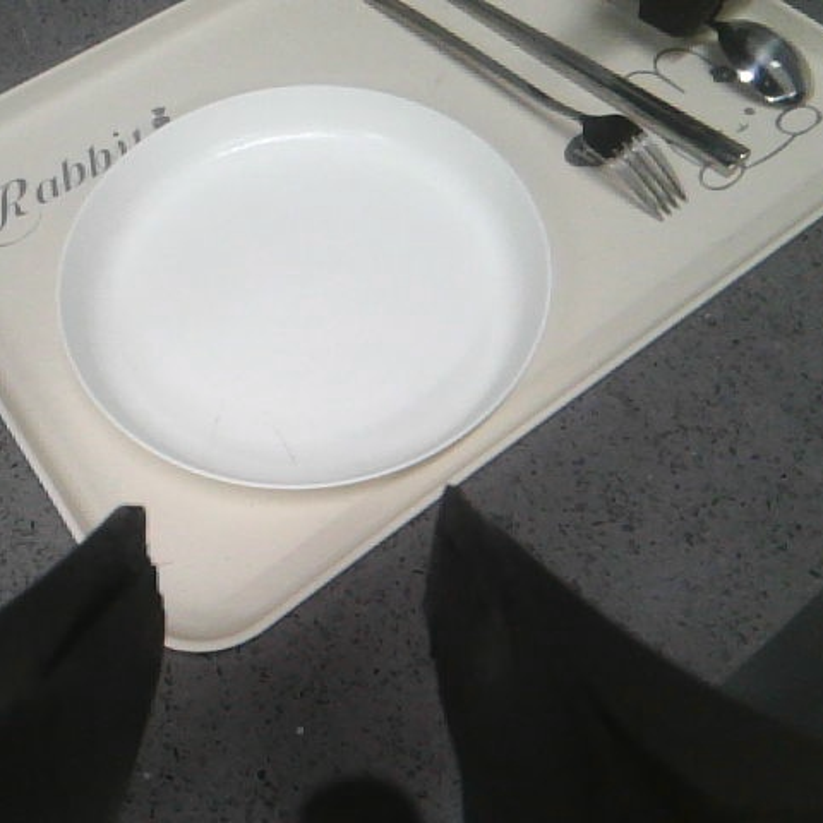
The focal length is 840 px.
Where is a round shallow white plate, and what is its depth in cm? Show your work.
Position in the image: (306, 282)
Opposite edges: (60, 287), (549, 287)
Apparent span = 549 - 60 = 489 px
True span ≈ 18.2 cm
Depth = focal length × true span / apparent span = 840 × 18.2 / 489 = 31.3 cm
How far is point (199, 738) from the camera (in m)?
0.253
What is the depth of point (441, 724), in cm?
24.9
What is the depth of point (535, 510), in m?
0.280
